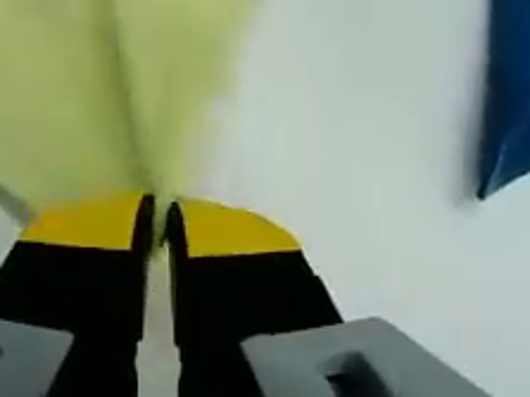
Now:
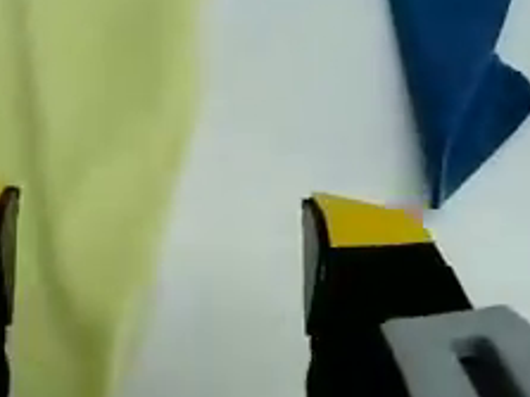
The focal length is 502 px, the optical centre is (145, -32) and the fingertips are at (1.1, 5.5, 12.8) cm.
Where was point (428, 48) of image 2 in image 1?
[515, 33]
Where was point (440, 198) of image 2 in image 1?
[488, 189]
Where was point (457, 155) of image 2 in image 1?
[515, 151]
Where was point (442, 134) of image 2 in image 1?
[506, 124]
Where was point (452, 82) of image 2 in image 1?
out of view
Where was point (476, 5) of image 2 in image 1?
out of view
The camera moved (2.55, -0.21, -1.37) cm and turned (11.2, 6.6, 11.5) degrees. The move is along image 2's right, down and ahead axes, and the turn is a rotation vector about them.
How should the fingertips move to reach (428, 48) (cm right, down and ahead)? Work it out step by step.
Match in image 1: (515, 33)
Lens distortion: too large to triangulate
Depth by eye ~ 19.3 cm
Right of the camera ~ 12.4 cm
Down from the camera ~ 3.5 cm
Offset = (right, down, depth) - fingertips = (12.4, 3.5, 19.3) - (1.1, 5.5, 12.8) = (11.3, -2.0, 6.5) cm
Between the fingers? no
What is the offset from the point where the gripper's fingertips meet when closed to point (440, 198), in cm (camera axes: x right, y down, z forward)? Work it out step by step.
Match in image 1: (488, 189)
Lens distortion: too large to triangulate
Depth by eye ~ 15.0 cm
Right of the camera ~ 11.0 cm
Down from the camera ~ 8.6 cm
Offset = (right, down, depth) - fingertips = (11.0, 8.6, 15.0) - (1.1, 5.5, 12.8) = (9.9, 3.1, 2.2) cm
Between the fingers? no
